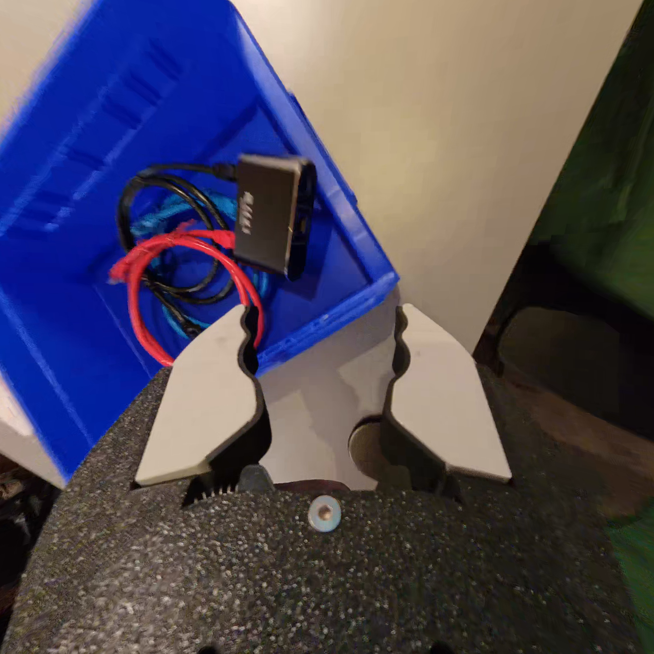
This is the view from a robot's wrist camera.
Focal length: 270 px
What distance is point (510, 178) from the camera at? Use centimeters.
19.8 cm.
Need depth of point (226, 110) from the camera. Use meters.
0.221 m.
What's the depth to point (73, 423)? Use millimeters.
225 mm.
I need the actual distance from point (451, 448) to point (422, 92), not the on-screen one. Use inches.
9.7 in.
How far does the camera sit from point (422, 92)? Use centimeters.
20.2 cm.
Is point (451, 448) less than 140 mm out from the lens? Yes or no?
Yes.
